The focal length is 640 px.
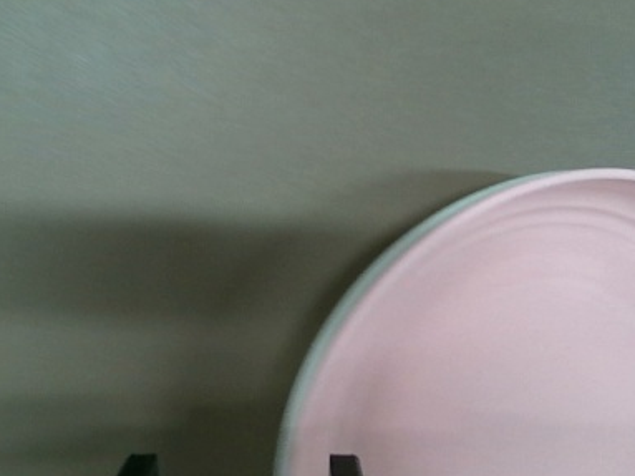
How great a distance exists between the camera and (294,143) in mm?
208

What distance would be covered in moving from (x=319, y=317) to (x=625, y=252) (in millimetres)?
111

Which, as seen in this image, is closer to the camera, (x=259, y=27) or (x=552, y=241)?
(x=259, y=27)

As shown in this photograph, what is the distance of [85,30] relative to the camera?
7.35 inches

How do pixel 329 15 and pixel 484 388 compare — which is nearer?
pixel 329 15

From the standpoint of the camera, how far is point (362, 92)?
0.696ft

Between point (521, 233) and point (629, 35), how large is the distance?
85mm

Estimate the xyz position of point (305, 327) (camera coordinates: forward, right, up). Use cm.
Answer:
(21.8, -0.4, -3.0)

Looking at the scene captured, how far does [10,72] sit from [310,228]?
10.3 centimetres

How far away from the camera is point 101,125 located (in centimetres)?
19.2

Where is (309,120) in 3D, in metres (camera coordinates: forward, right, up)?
(0.209, -0.003, 0.038)

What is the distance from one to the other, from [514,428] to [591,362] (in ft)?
0.123

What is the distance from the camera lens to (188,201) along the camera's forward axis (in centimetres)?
20.2

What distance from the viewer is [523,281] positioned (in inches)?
8.91

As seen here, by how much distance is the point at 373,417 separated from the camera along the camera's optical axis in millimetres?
218

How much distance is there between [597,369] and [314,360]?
4.42 inches

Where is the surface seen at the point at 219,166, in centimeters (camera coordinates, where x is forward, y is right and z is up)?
(20.3, -3.1, 2.3)

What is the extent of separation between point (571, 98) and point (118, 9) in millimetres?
156

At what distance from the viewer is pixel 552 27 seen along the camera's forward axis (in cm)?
22.7

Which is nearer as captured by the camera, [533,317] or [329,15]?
[329,15]

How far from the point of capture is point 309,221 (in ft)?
0.700
